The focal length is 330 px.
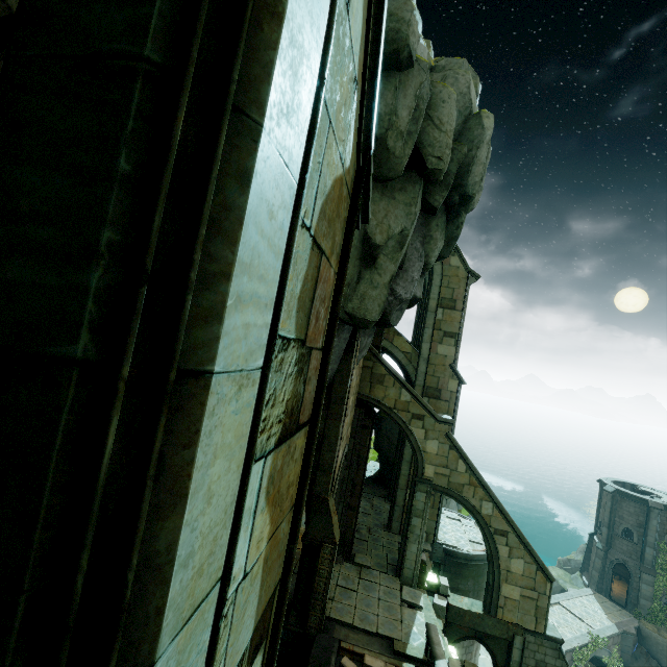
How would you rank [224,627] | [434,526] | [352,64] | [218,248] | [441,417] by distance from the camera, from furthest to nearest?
1. [434,526]
2. [441,417]
3. [352,64]
4. [224,627]
5. [218,248]

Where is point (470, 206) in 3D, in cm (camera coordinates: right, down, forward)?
(567, -524, 1380)

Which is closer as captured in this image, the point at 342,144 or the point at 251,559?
the point at 251,559

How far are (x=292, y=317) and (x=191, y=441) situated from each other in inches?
41.0

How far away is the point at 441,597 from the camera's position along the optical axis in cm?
1480

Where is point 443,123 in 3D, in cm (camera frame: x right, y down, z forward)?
(354, -676, 1074)

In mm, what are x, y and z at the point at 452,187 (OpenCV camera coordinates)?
(4702, -5770, 13141)

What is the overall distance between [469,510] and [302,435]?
1550 cm

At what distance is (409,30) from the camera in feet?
28.8

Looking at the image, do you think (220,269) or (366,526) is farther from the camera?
(366,526)

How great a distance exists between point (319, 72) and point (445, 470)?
53.6 feet

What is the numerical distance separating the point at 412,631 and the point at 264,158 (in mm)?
16399

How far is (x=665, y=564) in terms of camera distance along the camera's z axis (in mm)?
28641

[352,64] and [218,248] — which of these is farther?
[352,64]

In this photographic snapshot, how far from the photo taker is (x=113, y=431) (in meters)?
0.85

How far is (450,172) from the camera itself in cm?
1242

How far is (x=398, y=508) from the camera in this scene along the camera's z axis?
758 inches

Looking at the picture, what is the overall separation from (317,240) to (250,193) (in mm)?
1136

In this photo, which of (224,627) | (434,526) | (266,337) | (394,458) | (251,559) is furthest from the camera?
(394,458)

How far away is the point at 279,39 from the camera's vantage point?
3.49 ft

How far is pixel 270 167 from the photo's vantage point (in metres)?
1.14

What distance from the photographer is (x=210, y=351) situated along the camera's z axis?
3.26 feet

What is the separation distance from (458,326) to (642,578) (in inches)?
1198
